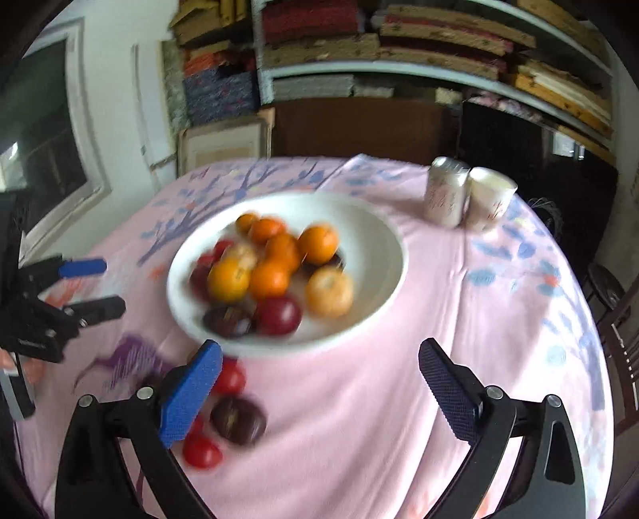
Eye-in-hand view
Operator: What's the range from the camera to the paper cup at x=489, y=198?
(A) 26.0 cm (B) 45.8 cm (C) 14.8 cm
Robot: (A) 26.0 cm
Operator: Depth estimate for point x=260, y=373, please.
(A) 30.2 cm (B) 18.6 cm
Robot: (B) 18.6 cm
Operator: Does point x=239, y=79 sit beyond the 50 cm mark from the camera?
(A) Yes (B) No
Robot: (A) Yes
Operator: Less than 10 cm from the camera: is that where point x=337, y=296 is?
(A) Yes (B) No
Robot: (B) No
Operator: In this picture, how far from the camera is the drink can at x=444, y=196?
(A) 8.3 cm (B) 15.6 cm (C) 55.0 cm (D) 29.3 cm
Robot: (D) 29.3 cm
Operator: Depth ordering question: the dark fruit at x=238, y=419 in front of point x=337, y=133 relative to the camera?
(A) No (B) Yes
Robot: (B) Yes
